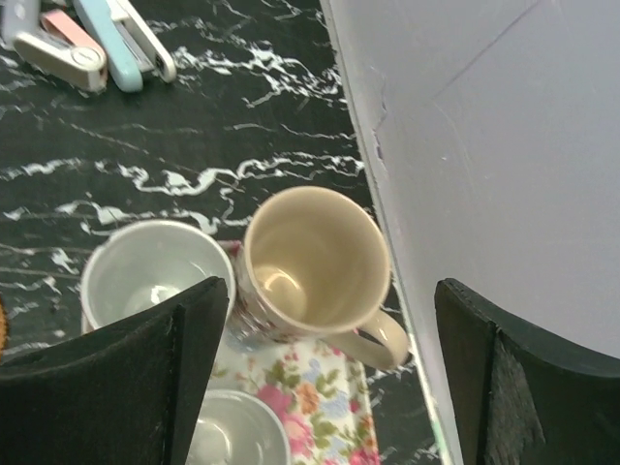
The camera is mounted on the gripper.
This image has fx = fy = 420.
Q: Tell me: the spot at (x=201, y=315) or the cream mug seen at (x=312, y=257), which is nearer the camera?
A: spot at (x=201, y=315)
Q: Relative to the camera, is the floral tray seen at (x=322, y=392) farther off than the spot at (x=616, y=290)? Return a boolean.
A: True
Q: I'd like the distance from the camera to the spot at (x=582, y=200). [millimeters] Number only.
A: 269
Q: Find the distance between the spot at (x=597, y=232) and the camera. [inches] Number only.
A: 10.3
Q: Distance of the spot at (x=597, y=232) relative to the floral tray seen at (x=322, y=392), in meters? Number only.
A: 0.248
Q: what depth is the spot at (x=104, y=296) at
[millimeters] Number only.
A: 251
